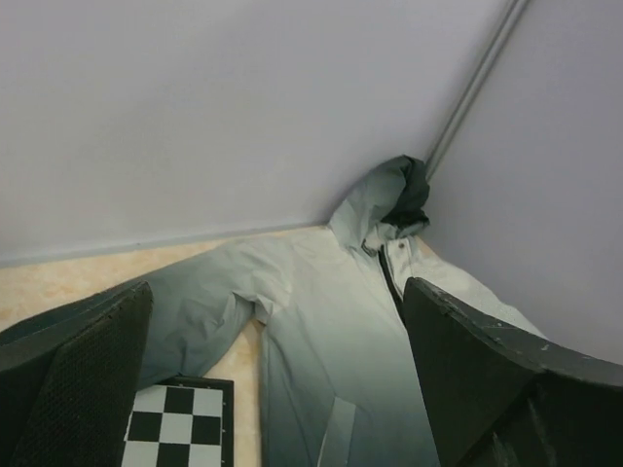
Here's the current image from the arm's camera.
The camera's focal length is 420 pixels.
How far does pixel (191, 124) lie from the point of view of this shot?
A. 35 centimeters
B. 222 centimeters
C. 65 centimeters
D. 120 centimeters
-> C
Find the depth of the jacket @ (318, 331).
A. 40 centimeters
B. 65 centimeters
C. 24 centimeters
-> B
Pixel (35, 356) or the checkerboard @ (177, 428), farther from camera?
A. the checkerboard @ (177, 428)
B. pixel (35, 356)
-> A
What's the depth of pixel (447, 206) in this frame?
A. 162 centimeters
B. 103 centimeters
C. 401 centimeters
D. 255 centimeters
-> B
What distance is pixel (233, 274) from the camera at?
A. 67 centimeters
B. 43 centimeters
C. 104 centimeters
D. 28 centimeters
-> A
